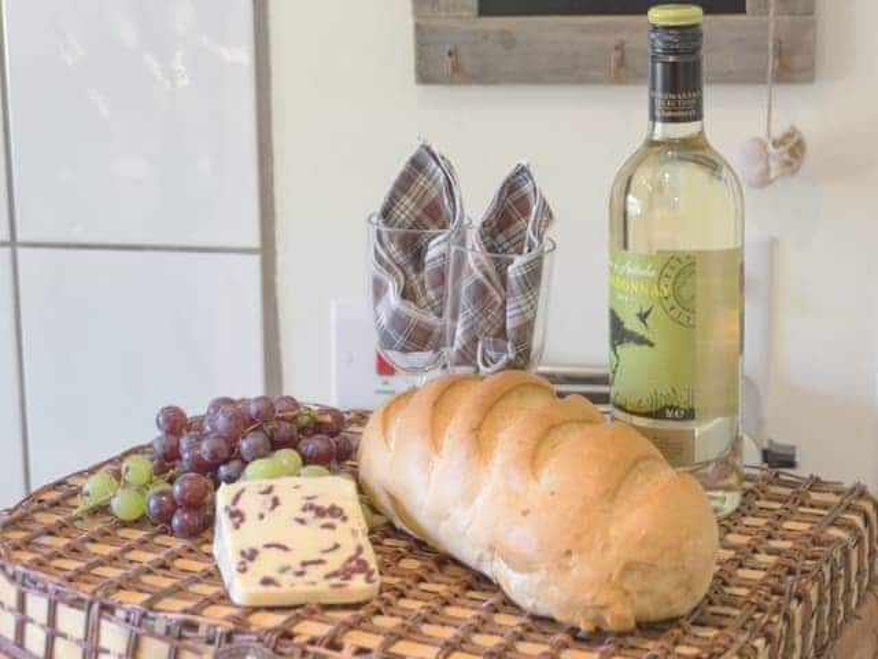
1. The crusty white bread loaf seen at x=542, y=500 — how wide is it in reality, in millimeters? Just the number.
114
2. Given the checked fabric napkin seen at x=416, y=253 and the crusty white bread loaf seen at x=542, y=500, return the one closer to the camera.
crusty white bread loaf
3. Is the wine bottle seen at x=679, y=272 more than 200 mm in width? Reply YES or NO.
NO.
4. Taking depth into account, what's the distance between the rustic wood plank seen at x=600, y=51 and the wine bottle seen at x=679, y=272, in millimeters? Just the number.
328
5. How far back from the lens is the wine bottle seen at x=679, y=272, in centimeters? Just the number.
136.6
